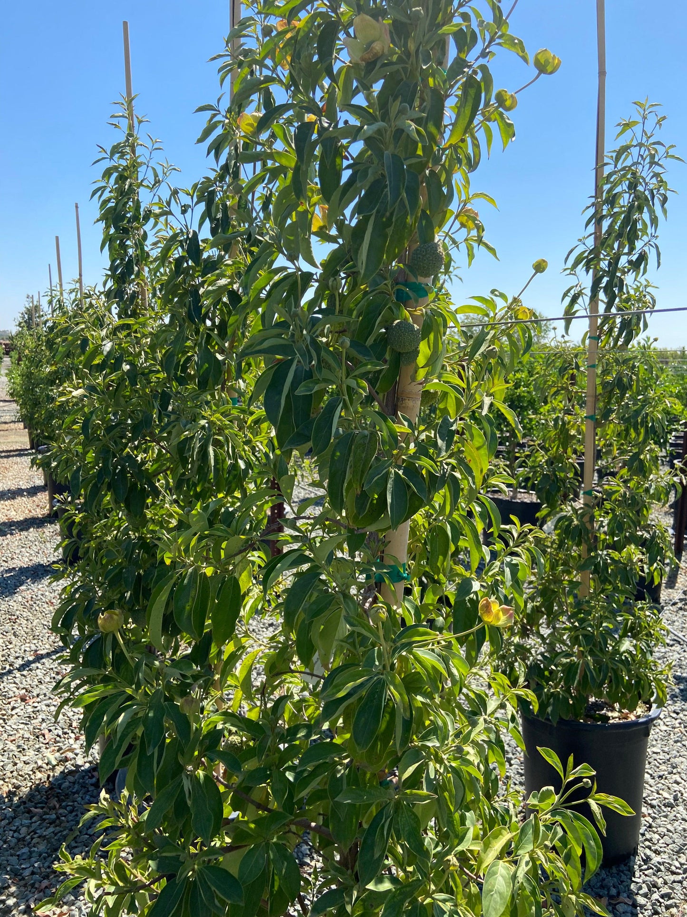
<question>Camera-to-green leaf at 339,470 range? No need to be exact.</question>
<answer>1.5 metres</answer>
<question>Camera-to-black nursery pot at 607,764 range? No need to be exact.</question>
<answer>2.5 metres</answer>
<question>Camera-to-plastic pot rim at 597,725 range? No need to be exact.</question>
<answer>2.5 metres</answer>
<question>Camera-to-point at 629,622 range? No need to be exact.</question>
<answer>2.6 metres</answer>
<question>Camera-to-point at 357,454 range? No need to be exact.</question>
<answer>1.5 metres</answer>
<question>Camera-to-point at 151,773 range? No need to be exact.</question>
<answer>1.5 metres</answer>
